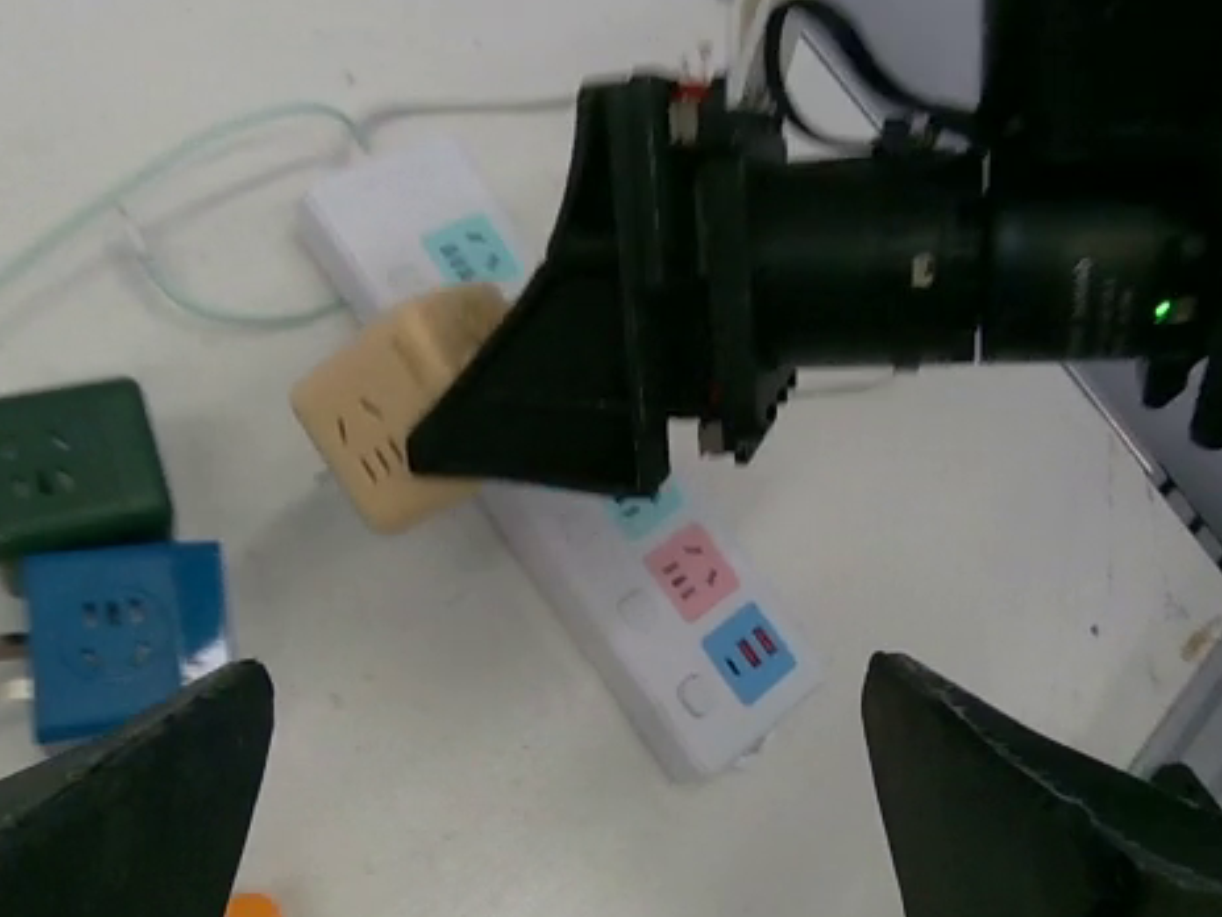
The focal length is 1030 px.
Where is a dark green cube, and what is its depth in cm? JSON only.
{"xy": [67, 467], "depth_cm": 32.9}
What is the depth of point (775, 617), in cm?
44.4
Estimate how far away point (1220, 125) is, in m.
0.20
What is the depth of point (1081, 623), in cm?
55.6
